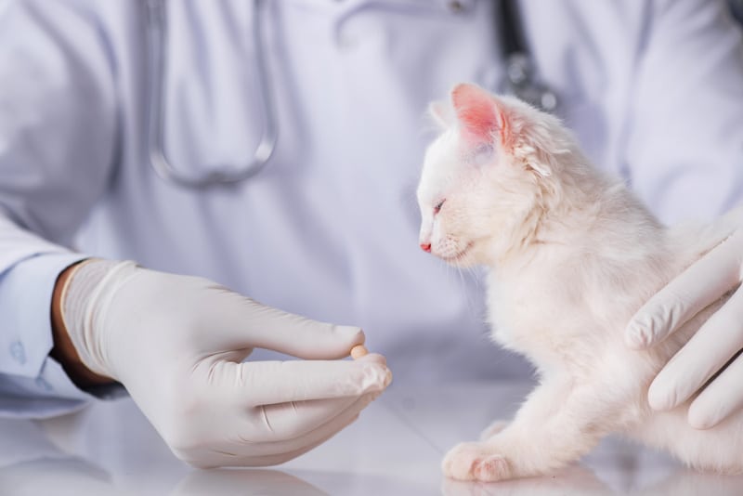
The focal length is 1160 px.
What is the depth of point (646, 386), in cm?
54.5
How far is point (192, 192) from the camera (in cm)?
81.3
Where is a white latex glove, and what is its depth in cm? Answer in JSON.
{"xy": [211, 369], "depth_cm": 57.0}
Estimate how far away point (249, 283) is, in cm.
82.6
